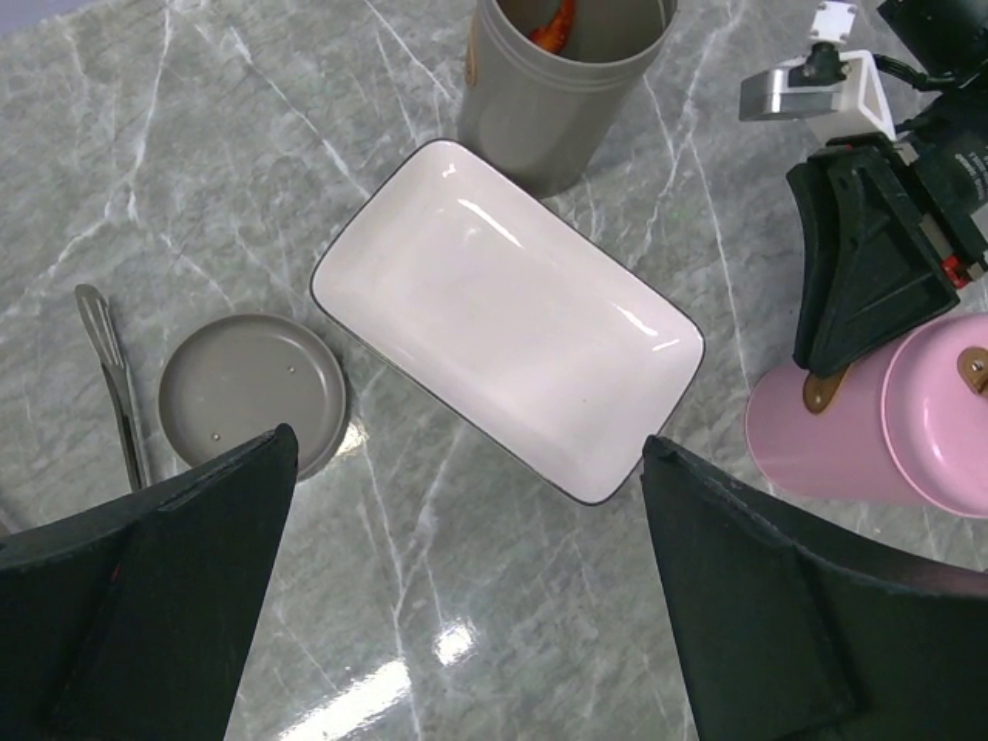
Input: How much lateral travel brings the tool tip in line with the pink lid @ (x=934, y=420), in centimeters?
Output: Right by 22.6 centimeters.
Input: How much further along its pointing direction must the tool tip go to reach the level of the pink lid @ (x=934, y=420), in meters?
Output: 0.094 meters.
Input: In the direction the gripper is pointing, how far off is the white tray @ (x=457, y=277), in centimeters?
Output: 24.2 centimeters.
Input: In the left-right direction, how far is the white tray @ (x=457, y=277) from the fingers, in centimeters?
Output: Left by 2.1 centimeters.
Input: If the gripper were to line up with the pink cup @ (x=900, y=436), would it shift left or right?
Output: Right.
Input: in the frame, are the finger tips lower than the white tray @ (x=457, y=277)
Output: Yes.
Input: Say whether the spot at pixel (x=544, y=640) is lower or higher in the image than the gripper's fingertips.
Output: Lower.
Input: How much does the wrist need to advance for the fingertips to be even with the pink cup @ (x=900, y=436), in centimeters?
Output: 9.5 centimeters.
